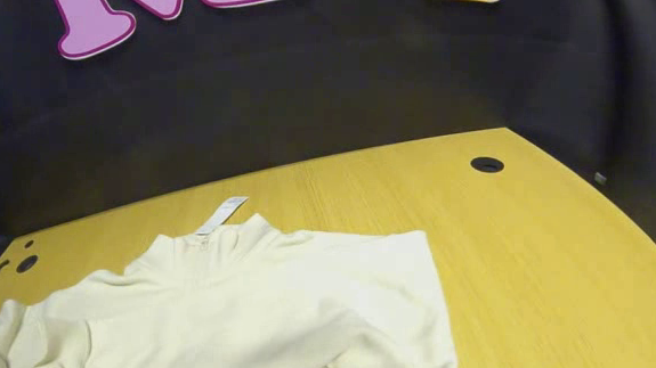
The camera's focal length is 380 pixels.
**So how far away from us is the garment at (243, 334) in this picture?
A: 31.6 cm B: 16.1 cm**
A

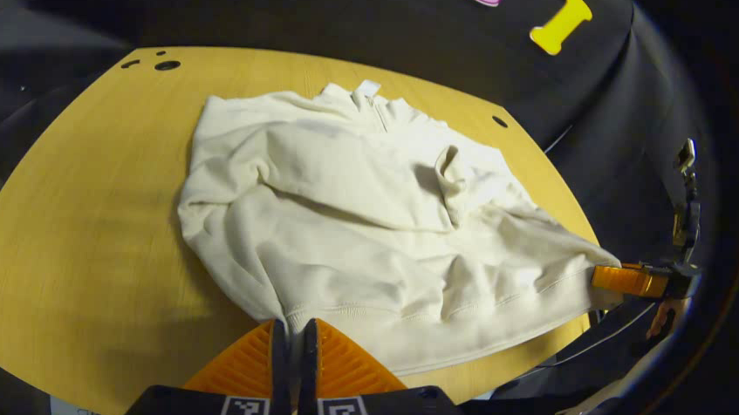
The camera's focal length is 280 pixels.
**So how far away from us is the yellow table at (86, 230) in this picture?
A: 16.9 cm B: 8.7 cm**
A

